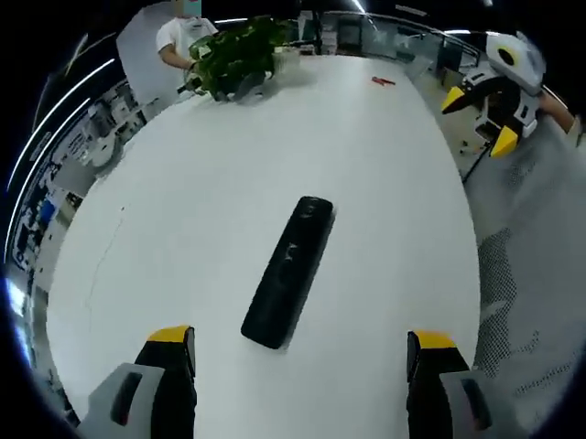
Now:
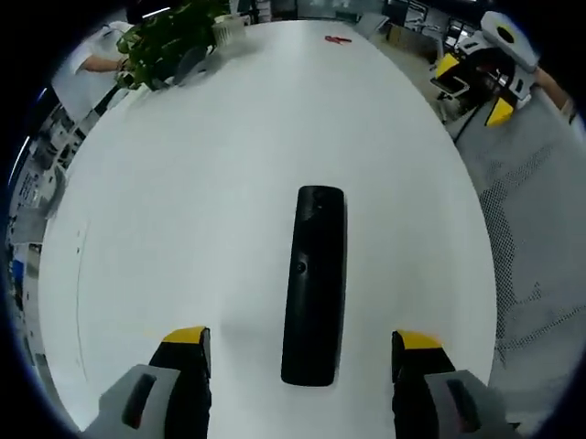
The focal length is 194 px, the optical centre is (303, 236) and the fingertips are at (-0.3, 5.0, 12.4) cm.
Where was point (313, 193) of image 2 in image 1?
[308, 203]
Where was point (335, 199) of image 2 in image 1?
[324, 210]
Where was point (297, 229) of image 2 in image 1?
[284, 232]
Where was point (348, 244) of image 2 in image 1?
[325, 249]
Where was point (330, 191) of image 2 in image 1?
[322, 203]
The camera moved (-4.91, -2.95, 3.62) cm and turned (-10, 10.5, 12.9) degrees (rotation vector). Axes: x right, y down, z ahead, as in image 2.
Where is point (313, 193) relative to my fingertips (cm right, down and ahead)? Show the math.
Same point in image 1: (308, 203)
Lens distortion: small
Corrected for the turn = (308, 203) rotated by (10, -10.5, -12.9) degrees = (260, 170)
Disparity in x = 260 - 313 = -53 px
Pixels from centre = 260 - 303 = -43 px
Depth = (focal length * move right - pixels from centre * move ahead) / disparity = (194 * (-4.91) - (-43) * 3.62) / (-53) = (-952.54 - (-155.66)) / (-53) = -796.88 / (-53) = 15.0 cm
Right of the camera = (x - centre x) * depth / focal length = (313 - 303) * 15.0 / 194 = 0.8 cm
Down from the camera = (y - centre y) * depth / focal length = (193 - 236) * 15.0 / 194 = -3.3 cm
From the fingertips = (right, down, depth) - fingertips = (0.8, -3.3, 15.0) - (-0.3, 5.0, 12.4) = (1.1, -8.3, 2.6) cm
Would the fingertips close on that exact spot? no
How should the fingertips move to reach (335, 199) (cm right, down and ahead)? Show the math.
Same point in image 1: (324, 210)
Lens distortion: small
Corrected for the turn = (324, 210) rotated by (10, -10.5, -12.9) degrees = (278, 174)
Disparity in x = 278 - 335 = -57 px
Pixels from centre = 278 - 303 = -25 px
Depth = (focal length * move right - pixels from centre * move ahead) / disparity = (194 * (-4.91) - (-25) * 3.62) / (-57) = (-952.54 - (-90.5)) / (-57) = -862.04 / (-57) = 15.1 cm
Right of the camera = (x - centre x) * depth / focal length = (335 - 303) * 15.1 / 194 = 2.5 cm
Down from the camera = (y - centre y) * depth / focal length = (199 - 236) * 15.1 / 194 = -2.9 cm
From the fingertips = (right, down, depth) - fingertips = (2.5, -2.9, 15.1) - (-0.3, 5.0, 12.4) = (2.8, -7.9, 2.7) cm
Would the fingertips close on that exact spot? no
